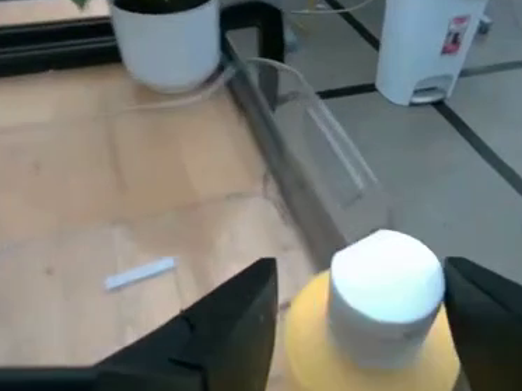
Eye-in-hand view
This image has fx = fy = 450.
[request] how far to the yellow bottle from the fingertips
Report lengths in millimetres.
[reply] 19
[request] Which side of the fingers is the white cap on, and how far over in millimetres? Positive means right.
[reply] +5
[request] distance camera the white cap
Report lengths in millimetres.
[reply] 99
